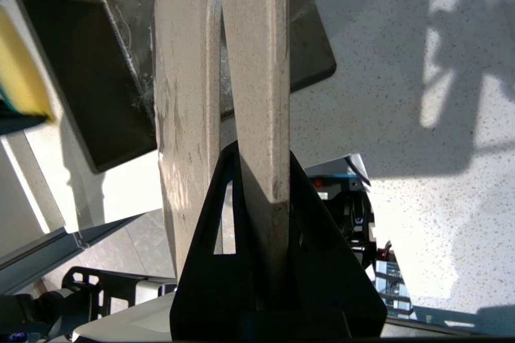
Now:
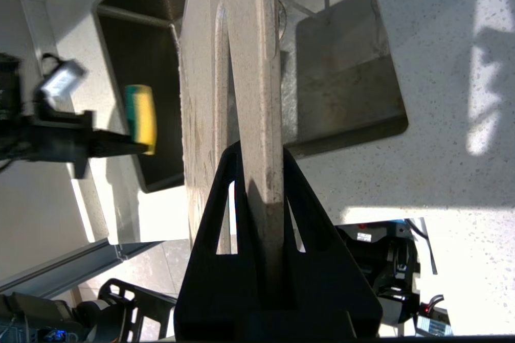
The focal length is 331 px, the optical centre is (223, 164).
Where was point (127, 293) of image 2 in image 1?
[91, 278]
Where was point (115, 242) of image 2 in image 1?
[74, 230]
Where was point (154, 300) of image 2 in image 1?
[120, 280]
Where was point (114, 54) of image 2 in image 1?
[43, 33]
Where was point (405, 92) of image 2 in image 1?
[330, 35]
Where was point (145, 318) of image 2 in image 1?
[112, 299]
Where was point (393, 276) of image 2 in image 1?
[351, 229]
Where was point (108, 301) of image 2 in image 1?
[71, 288]
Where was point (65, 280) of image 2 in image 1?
[24, 275]
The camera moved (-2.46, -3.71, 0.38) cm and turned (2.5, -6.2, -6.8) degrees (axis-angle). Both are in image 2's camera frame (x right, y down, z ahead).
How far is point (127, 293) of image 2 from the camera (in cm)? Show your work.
Same point in image 1: (91, 278)
Lens distortion: small
With the camera's turn undone = (91, 278) rotated by (-2.5, 6.2, 6.8) degrees = (116, 276)
Disparity in y = 276 - 293 = -17 px
Pixels from centre = 276 - 164 = 112 px
Depth = (focal length * move down - pixels from centre * move ahead) / disparity = (331 * (-3.71) - 112 * 0.38) / (-17) = (-1228.01 - 42.56) / (-17) = -1270.57 / (-17) = 74.7 cm
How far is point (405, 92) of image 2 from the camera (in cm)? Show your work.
Same point in image 1: (330, 35)
Lens distortion: small
With the camera's turn undone = (330, 35) rotated by (-2.5, 6.2, 6.8) degrees = (383, 62)
Disparity in y = 62 - 92 = -30 px
Pixels from centre = 62 - 164 = -102 px
Depth = (focal length * move down - pixels from centre * move ahead) / disparity = (331 * (-3.71) - (-102) * 0.38) / (-30) = (-1228.01 - (-38.76)) / (-30) = -1189.25 / (-30) = 39.6 cm
